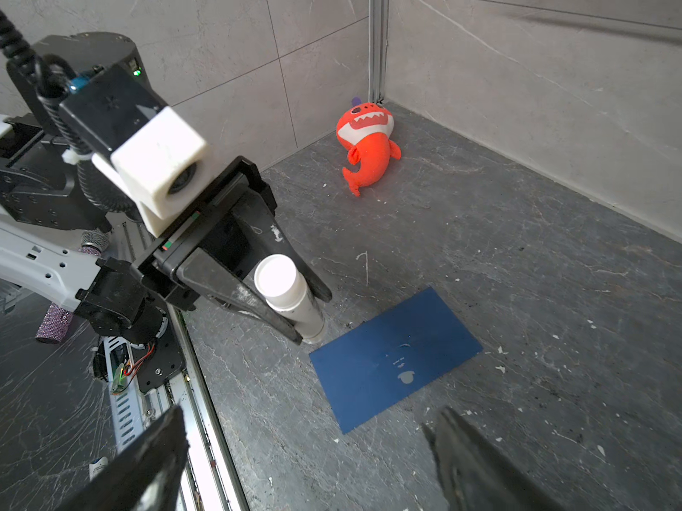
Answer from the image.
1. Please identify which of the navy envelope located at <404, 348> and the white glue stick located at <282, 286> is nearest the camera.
white glue stick
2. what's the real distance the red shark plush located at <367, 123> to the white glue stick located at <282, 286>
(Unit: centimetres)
55.4
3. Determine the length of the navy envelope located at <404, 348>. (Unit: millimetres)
218
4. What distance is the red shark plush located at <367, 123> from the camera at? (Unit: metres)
0.610
